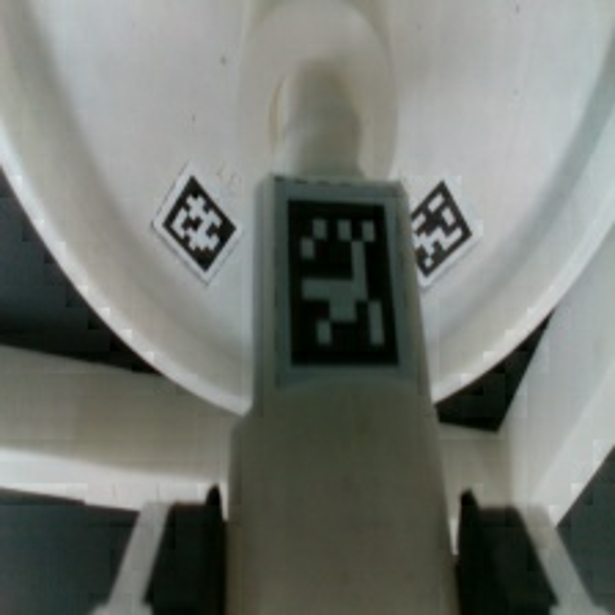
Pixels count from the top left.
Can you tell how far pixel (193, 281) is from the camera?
The camera is 168 mm from pixel (193, 281).

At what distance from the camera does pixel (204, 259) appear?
The depth is 165 mm.

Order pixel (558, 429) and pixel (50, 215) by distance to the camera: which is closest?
Pixel (50, 215) sits closer.

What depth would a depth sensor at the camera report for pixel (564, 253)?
Somewhere near 145 mm.

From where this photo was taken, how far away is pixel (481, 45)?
Somewhere near 128 mm.

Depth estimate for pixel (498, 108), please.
Depth: 137 mm.

